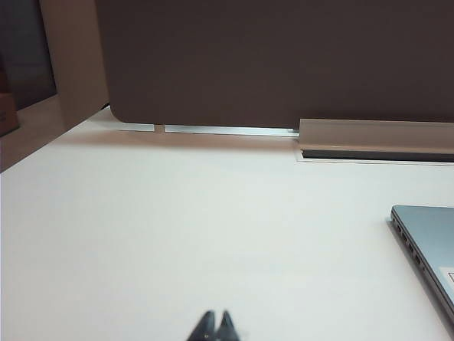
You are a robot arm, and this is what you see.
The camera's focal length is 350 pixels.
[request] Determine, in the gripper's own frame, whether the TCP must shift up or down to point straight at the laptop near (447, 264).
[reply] Go down.
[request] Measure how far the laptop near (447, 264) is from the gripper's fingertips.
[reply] 0.338 m away.
